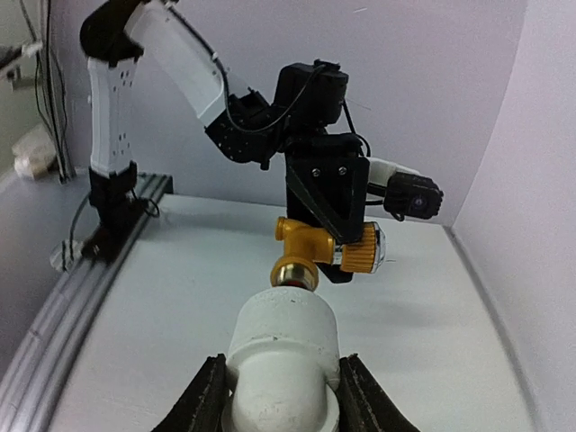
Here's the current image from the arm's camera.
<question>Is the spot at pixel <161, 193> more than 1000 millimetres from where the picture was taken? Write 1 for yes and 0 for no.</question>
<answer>0</answer>
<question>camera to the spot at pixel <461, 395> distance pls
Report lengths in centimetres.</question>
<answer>Around 36.2 centimetres.</answer>
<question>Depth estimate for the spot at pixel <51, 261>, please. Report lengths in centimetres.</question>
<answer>47.7 centimetres from the camera.</answer>
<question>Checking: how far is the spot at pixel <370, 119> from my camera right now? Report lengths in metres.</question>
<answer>It's 0.618 metres away.</answer>
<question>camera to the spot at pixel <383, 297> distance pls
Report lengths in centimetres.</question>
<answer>The spot at pixel <383, 297> sits about 52.3 centimetres away.</answer>
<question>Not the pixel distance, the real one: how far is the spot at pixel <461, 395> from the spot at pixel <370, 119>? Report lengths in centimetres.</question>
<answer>Looks like 54.8 centimetres.</answer>
